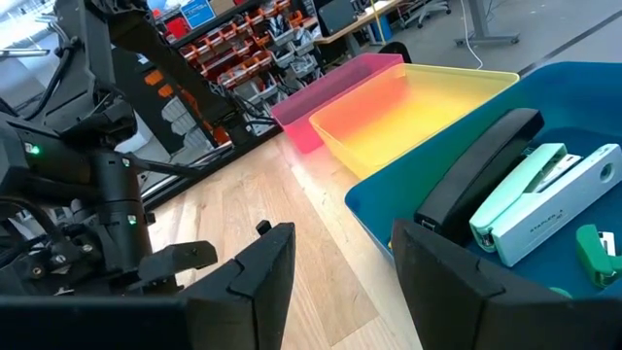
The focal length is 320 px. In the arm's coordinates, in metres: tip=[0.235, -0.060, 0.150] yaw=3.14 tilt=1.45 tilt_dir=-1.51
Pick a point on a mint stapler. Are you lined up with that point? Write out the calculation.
Mint stapler: at (539, 194)
Spot straight below the gripper: below the image
Offset right in the image ≈ 0.118 m
Offset up in the image ≈ 0.113 m
Image right, in the arm's axes = (cos(yaw), sin(yaw)) = (cos(3.14), sin(3.14)) = (-1.000, 0.002)
Image up, in the arm's axes = (-sin(yaw), cos(yaw)) = (-0.002, -1.000)
Move = offset right × image right + offset up × image up = 0.118 × (-1.000, 0.002) + 0.113 × (-0.002, -1.000) = (-0.118, -0.113) m
Target = tip + move = (0.235, -0.060) + (-0.118, -0.113) = (0.117, -0.173) m
Length of the move = √((-0.118)² + (-0.113)²) = 0.163 m
Lined up (within 0.02 m)? 0.163 ≥ 0.02, so no
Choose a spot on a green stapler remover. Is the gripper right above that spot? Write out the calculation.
Green stapler remover: at (594, 250)
Spot straight below the gripper: below the image
Offset right in the image ≈ 0.119 m
Offset up in the image ≈ 0.065 m
Image right, in the arm's axes = (cos(yaw), sin(yaw)) = (cos(3.14), sin(3.14)) = (-1.000, 0.002)
Image up, in the arm's axes = (-sin(yaw), cos(yaw)) = (-0.002, -1.000)
Move = offset right × image right + offset up × image up = 0.119 × (-1.000, 0.002) + 0.065 × (-0.002, -1.000) = (-0.119, -0.065) m
Target = tip + move = (0.235, -0.060) + (-0.119, -0.065) = (0.116, -0.125) m
Length of the move = √((-0.119)² + (-0.065)²) = 0.136 m
Lined up (within 0.02 m)? 0.136 ≥ 0.02, so no
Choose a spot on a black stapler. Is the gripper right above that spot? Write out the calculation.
Black stapler: at (477, 175)
Spot straight below the gripper: below the image
Offset right in the image ≈ 0.088 m
Offset up in the image ≈ 0.143 m
Image right, in the arm's axes = (cos(yaw), sin(yaw)) = (cos(3.14), sin(3.14)) = (-1.000, 0.002)
Image up, in the arm's axes = (-sin(yaw), cos(yaw)) = (-0.002, -1.000)
Move = offset right × image right + offset up × image up = 0.088 × (-1.000, 0.002) + 0.143 × (-0.002, -1.000) = (-0.088, -0.143) m
Target = tip + move = (0.235, -0.060) + (-0.088, -0.143) = (0.147, -0.203) m
Length of the move = √((-0.088)² + (-0.143)²) = 0.168 m
Lined up (within 0.02 m)? 0.168 ≥ 0.02, so no
